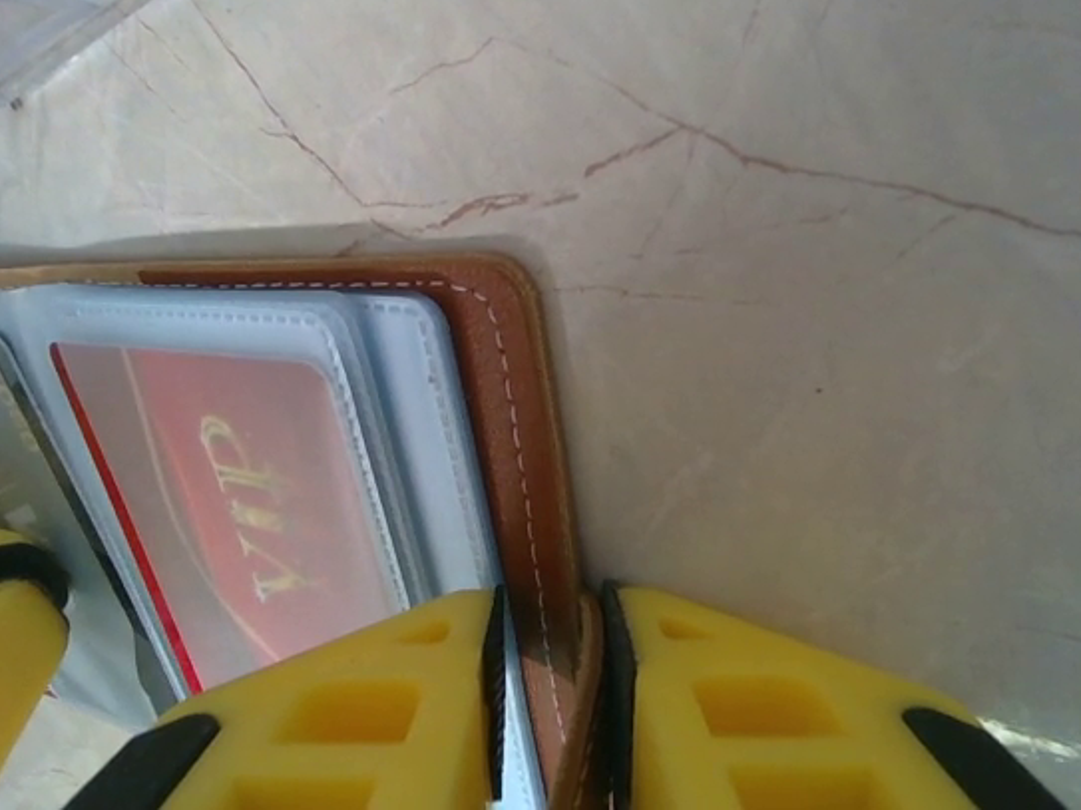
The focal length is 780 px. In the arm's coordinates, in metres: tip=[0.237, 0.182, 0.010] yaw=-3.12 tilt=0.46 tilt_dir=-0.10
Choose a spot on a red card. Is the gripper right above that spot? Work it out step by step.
Red card: pixel (237, 486)
Going straight down, the gripper lands at: (556, 630)
Offset right in the image ~ -0.044 m
Offset up in the image ~ 0.012 m
Image right, in the arm's axes = (cos(yaw), sin(yaw)) = (cos(-3.12), sin(-3.12)) = (-1.000, -0.022)
Image up, in the arm's axes = (-sin(yaw), cos(yaw)) = (0.022, -1.000)
Move = offset right * image right + offset up * image up = -0.044 * (-1.000, -0.022) + 0.012 * (0.022, -1.000) = (0.044, -0.011) m
Goal = tip + move = (0.237, 0.182) + (0.044, -0.011) = (0.281, 0.171) m
Length of the move = sqrt(0.044**2 + (-0.011)**2) = 0.045 m
Lined up (within 0.02 m)? 0.045 >= 0.02, so no
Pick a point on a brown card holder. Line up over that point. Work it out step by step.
Brown card holder: pixel (488, 297)
Going straight down, the gripper lands at: (556, 630)
Offset right in the image ~ -0.007 m
Offset up in the image ~ 0.041 m
Image right, in the arm's axes = (cos(yaw), sin(yaw)) = (cos(-3.12), sin(-3.12)) = (-1.000, -0.022)
Image up, in the arm's axes = (-sin(yaw), cos(yaw)) = (0.022, -1.000)
Move = offset right * image right + offset up * image up = -0.007 * (-1.000, -0.022) + 0.041 * (0.022, -1.000) = (0.008, -0.041) m
Goal = tip + move = (0.237, 0.182) + (0.008, -0.041) = (0.245, 0.141) m
Length of the move = sqrt(0.008**2 + (-0.041)**2) = 0.042 m
Already lined up (within 0.02 m)? 0.042 >= 0.02, so no
